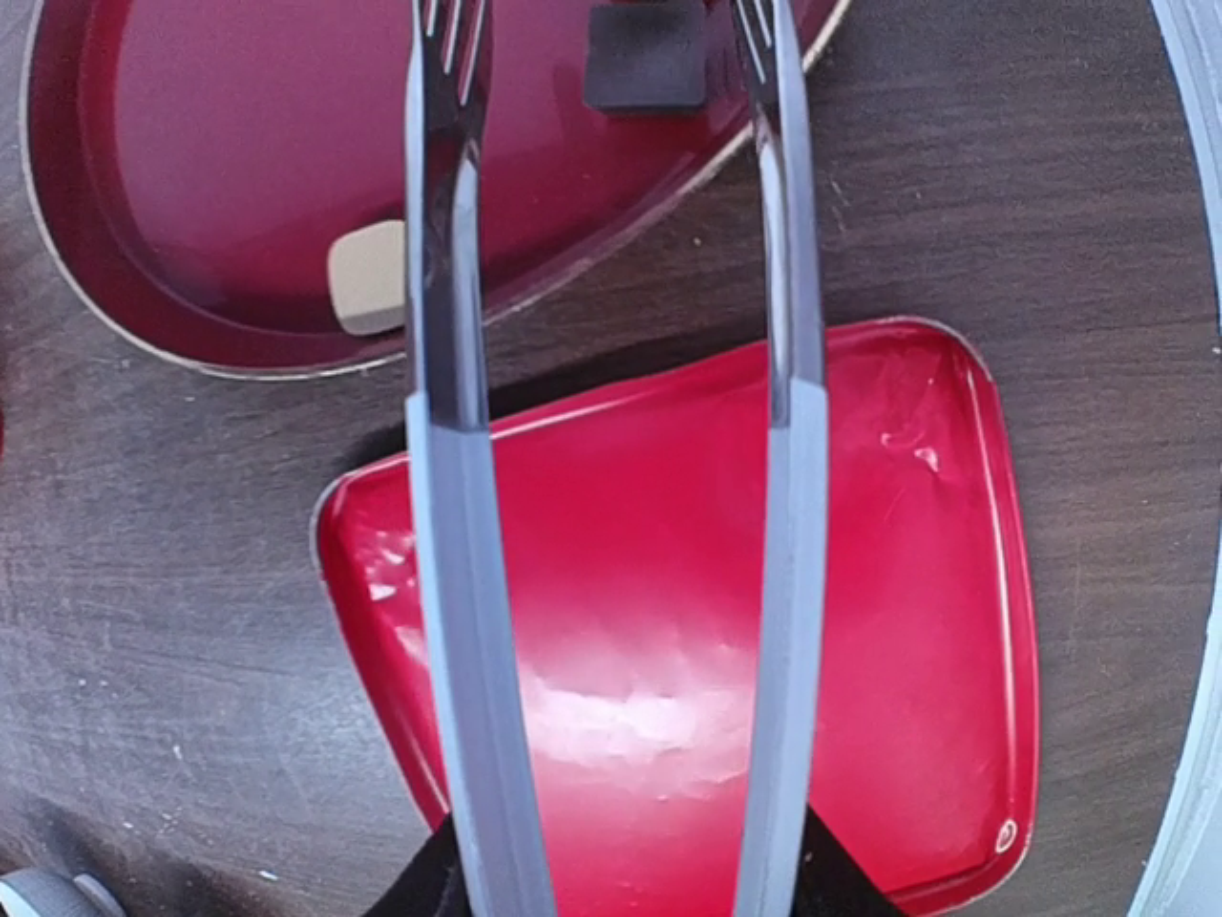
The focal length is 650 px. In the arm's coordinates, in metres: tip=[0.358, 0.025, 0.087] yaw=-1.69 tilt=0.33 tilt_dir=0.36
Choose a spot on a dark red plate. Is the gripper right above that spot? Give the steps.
Dark red plate: at (634, 478)
Where the gripper would land: (675, 626)
Error right in the image ≈ -0.009 m
Error up in the image ≈ 0.039 m
Image right, in the arm's axes = (cos(yaw), sin(yaw)) = (cos(-1.69), sin(-1.69)) = (-0.119, -0.993)
Image up, in the arm's axes = (-sin(yaw), cos(yaw)) = (0.993, -0.119)
Move = error right × image right + error up × image up = -0.009 × (-0.119, -0.993) + 0.039 × (0.993, -0.119) = (0.040, 0.004) m
Target = tip + move = (0.358, 0.025) + (0.040, 0.004) = (0.398, 0.029) m
Distance to move = √(0.040² + 0.004²) = 0.040 m
Lined up (within 0.02 m)? 0.040 ≥ 0.02, so no
